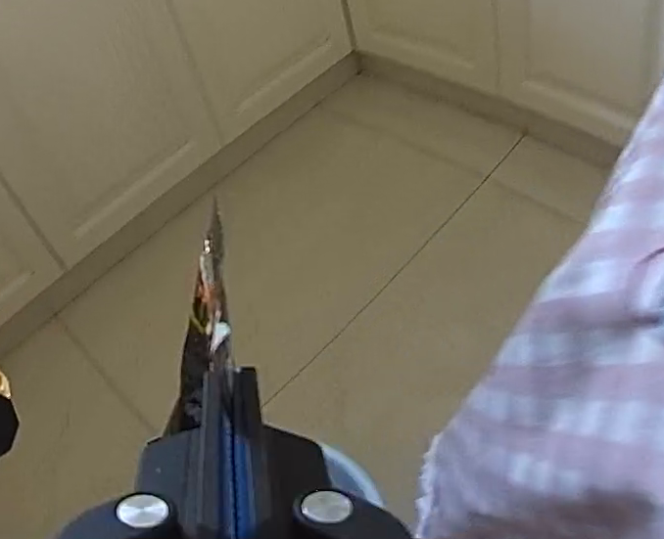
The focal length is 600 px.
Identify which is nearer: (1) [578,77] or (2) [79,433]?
(2) [79,433]

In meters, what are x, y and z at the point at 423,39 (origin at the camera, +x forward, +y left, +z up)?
(1.266, -0.217, 0.503)

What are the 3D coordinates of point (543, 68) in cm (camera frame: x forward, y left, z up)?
(109.7, -42.9, 38.3)

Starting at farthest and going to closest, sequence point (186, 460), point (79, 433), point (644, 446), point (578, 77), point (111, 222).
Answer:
point (111, 222)
point (578, 77)
point (79, 433)
point (644, 446)
point (186, 460)

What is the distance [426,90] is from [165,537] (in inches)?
55.43

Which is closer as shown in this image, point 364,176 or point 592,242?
point 592,242

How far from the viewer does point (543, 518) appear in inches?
8.70

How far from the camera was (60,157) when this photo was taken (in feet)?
3.249

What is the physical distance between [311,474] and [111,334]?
1.097m

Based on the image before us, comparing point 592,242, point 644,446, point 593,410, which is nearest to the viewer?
point 644,446

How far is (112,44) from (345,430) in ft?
2.512

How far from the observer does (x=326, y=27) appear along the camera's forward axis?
4.395 feet

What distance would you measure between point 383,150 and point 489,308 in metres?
0.466

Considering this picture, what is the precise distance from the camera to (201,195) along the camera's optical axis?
4.276ft

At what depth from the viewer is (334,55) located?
1405mm

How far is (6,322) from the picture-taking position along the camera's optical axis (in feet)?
3.481

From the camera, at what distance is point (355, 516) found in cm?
8.3

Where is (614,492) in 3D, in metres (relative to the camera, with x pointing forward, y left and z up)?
(0.161, -0.088, -0.067)

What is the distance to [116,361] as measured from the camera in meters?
1.062

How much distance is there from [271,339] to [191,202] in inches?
16.42

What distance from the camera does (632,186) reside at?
0.207m

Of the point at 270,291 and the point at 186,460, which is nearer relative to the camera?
the point at 186,460

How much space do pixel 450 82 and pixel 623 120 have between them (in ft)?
1.391
